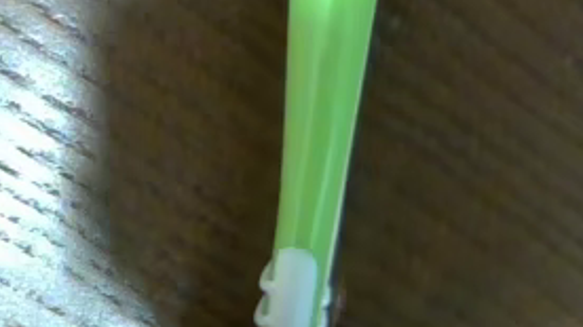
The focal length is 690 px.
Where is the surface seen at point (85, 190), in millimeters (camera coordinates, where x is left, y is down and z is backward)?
(26, 3, -84)

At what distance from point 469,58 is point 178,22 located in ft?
0.112

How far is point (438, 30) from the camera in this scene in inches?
3.15

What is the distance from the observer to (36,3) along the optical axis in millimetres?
76

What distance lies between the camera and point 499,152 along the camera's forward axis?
0.086m

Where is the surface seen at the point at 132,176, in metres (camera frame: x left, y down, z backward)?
(0.020, 0.002, -0.084)

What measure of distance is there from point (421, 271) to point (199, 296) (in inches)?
1.15

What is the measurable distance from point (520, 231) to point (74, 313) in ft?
0.194

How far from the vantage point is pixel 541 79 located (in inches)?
3.26

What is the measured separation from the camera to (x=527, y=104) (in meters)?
0.084

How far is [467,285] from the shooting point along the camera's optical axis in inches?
3.63

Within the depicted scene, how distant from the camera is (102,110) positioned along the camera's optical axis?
81mm

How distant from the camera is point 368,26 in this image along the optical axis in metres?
0.078

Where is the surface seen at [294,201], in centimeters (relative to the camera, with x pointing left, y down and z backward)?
(0.0, 0.5, -8.3)

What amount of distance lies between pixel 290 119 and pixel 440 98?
18 mm

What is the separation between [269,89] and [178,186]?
1.7cm

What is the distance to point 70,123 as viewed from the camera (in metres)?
0.081
